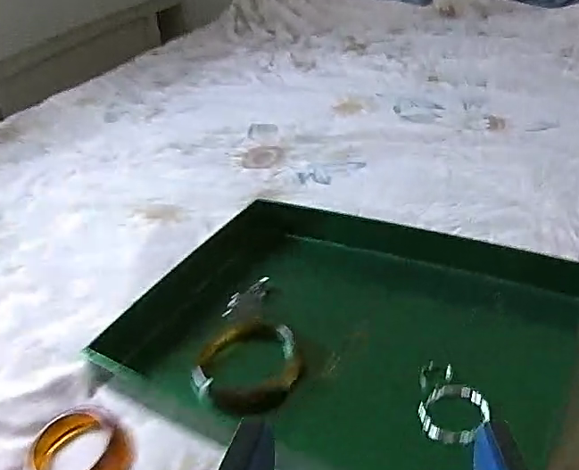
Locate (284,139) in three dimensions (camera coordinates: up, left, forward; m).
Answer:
(0.122, 0.008, 0.699)

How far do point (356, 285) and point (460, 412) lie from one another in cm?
14.6

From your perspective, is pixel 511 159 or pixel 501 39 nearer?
pixel 511 159

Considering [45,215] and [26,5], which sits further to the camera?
[26,5]

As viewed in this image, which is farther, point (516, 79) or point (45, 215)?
point (516, 79)

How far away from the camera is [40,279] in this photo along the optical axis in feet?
1.682

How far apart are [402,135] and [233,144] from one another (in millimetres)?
219

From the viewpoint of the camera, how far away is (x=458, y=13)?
1.289 metres

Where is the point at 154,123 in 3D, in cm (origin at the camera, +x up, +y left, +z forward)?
(18.3, 22.3, 87.4)

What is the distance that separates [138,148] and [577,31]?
38.30 inches

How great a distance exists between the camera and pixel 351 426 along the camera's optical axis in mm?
309

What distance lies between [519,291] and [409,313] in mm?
86

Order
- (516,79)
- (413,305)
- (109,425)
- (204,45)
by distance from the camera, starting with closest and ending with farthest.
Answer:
1. (109,425)
2. (413,305)
3. (516,79)
4. (204,45)

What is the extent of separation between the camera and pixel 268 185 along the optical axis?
0.596 metres

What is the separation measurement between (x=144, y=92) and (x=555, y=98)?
77.2 centimetres

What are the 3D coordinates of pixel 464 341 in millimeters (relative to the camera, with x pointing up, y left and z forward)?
(-71, -117, 352)

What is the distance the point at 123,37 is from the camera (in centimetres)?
194.5

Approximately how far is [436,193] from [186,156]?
34.2cm

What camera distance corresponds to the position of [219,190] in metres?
0.603

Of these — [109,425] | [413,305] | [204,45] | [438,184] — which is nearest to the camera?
[109,425]

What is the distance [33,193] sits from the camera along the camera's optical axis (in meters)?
0.712

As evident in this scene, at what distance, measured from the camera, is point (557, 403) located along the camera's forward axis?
0.951 ft

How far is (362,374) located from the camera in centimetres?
34.4
